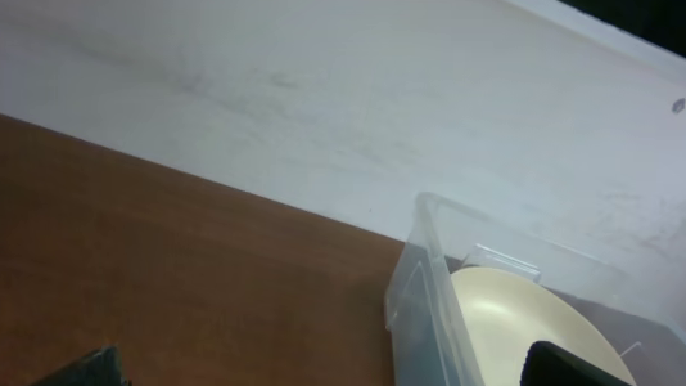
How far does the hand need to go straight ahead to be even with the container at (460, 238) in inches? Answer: Roughly 14.4in
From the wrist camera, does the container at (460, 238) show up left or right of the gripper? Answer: Right
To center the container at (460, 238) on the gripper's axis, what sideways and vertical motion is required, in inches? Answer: Right 6.1in and down 6.6in
